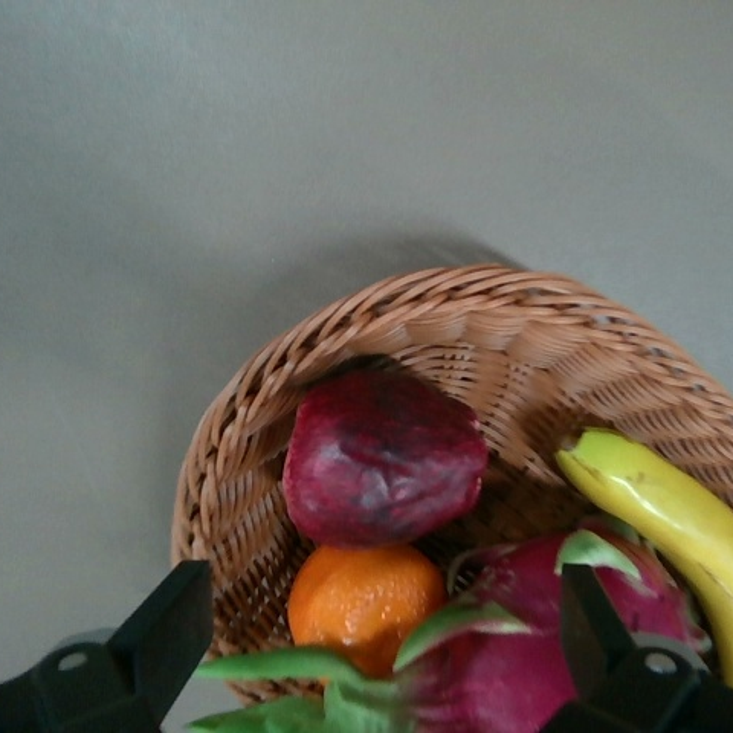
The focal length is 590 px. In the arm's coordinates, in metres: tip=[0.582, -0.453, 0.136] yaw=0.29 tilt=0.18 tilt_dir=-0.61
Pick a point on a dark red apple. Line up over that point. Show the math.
Dark red apple: pixel (385, 458)
Where the gripper would land: (378, 510)
Gap right in the image ≈ 0.004 m
Gap up in the image ≈ 0.018 m
Image right, in the arm's axes = (cos(yaw), sin(yaw)) = (cos(0.29), sin(0.29)) = (0.958, 0.286)
Image up, in the arm's axes = (-sin(yaw), cos(yaw)) = (-0.286, 0.958)
Move = gap right × image right + gap up × image up = 0.004 × (0.958, 0.286) + 0.018 × (-0.286, 0.958) = (-0.001, 0.018) m
New position = tip + move = (0.582, -0.453) + (-0.001, 0.018) = (0.581, -0.435) m
Distance to move = √((-0.001)² + 0.018²) = 0.018 m
Already lined up (within 0.02 m)? 0.018 < 0.02, so yes
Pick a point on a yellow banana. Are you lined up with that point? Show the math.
Yellow banana: pixel (629, 481)
Where the gripper would land: (378, 510)
Gap right in the image ≈ 0.113 m
Gap up in the image ≈ -0.012 m (measured in the arm's xy plane; from this camera angle, the point appears above the landing spot)
Image right, in the arm's axes = (cos(yaw), sin(yaw)) = (cos(0.29), sin(0.29)) = (0.958, 0.286)
Image up, in the arm's axes = (-sin(yaw), cos(yaw)) = (-0.286, 0.958)
Move = gap right × image right + gap up × image up = 0.113 × (0.958, 0.286) + (-0.012) × (-0.286, 0.958) = (0.112, 0.021) m
New position = tip + move = (0.582, -0.453) + (0.112, 0.021) = (0.694, -0.432) m
Distance to move = √(0.112² + 0.021²) = 0.114 m
Lined up (within 0.02 m)? 0.114 ≥ 0.02, so no
